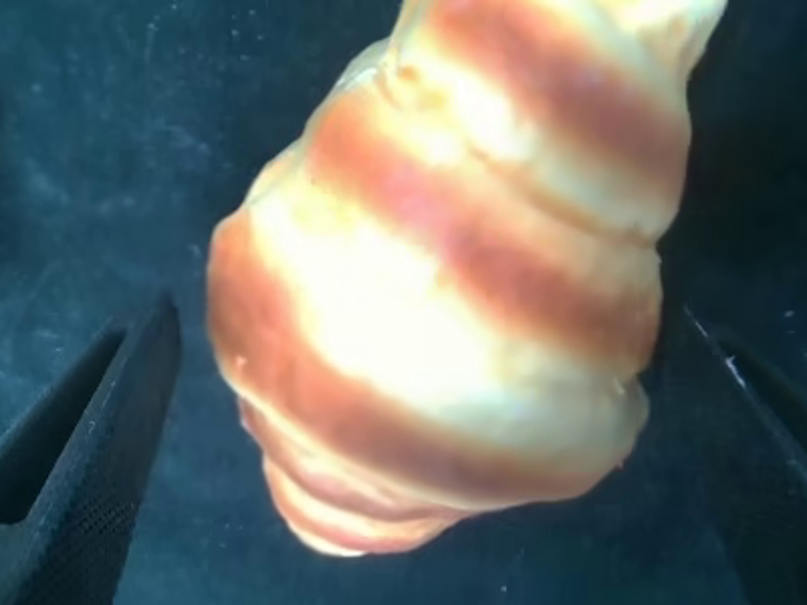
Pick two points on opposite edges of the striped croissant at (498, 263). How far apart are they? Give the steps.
Real size ~ 7.0 cm
Edge pixels: (234, 213), (660, 295)
Apparent size = sqrt((660 - 234)**2 + (295 - 213)**2) = 434 px
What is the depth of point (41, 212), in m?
0.13
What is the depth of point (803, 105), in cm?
11.4
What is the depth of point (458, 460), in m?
0.10
